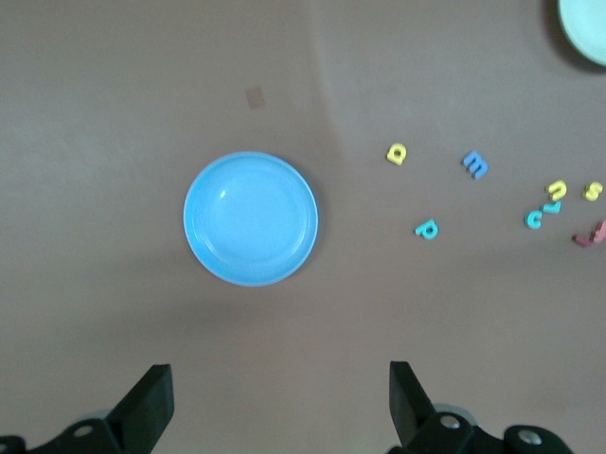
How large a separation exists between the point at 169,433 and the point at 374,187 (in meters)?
0.540

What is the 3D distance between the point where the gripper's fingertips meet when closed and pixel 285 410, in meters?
0.515

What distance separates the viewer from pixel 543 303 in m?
0.583

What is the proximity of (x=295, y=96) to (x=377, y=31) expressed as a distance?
146 millimetres

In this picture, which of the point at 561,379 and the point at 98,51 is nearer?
the point at 98,51

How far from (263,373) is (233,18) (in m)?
0.544

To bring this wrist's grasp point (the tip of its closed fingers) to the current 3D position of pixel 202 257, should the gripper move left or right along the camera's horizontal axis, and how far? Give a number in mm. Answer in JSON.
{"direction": "left", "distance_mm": 145}

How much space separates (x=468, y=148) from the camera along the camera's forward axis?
54.3cm

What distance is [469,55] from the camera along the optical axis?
1.707ft

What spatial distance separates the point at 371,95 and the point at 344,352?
403mm

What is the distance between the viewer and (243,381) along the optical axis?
60.9 cm

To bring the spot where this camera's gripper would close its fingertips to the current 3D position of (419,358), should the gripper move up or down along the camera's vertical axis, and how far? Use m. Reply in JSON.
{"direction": "down", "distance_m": 0.148}

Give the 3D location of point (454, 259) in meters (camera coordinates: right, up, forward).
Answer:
(0.231, -0.045, 0.572)

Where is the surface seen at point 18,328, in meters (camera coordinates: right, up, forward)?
(-0.469, -0.159, 0.593)

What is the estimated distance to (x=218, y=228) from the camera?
1.834 ft

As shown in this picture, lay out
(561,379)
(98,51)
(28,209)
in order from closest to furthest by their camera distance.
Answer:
(98,51), (28,209), (561,379)

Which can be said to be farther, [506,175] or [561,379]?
[561,379]

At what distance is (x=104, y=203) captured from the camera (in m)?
0.557

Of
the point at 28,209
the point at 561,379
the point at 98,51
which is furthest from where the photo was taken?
the point at 561,379

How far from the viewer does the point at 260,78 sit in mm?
526

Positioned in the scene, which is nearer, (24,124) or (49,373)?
(24,124)

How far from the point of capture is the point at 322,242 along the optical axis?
56.8 centimetres

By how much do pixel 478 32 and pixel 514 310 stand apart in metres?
0.425

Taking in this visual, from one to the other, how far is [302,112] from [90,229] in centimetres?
37.2

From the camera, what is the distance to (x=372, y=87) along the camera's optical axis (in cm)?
52.8

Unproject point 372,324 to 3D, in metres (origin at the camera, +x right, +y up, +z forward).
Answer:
(0.107, -0.151, 0.591)

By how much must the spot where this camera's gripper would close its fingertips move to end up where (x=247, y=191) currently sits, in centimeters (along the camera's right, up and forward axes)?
(-7.7, 12.2, 38.6)
